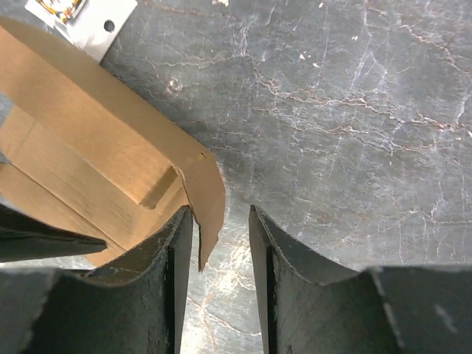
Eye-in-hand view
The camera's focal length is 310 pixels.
<question>Going 24 centimetres along the direction the fingers point: short of the white plastic packet still? Return a boolean.</question>
<answer>False</answer>
<question>Going 2 centimetres along the direction the fingers point: short of the box near <102, 167> still? Return a boolean.</question>
<answer>False</answer>
<question>side-to-side offset of the white plastic packet from fingertips
Measure in centimetres.</question>
<answer>8.9 centimetres to the left.</answer>
<question>I need to line up with the box near <102, 167>. How far sideways? Measure in centimetres.</question>
<answer>It's 5.3 centimetres to the left.</answer>
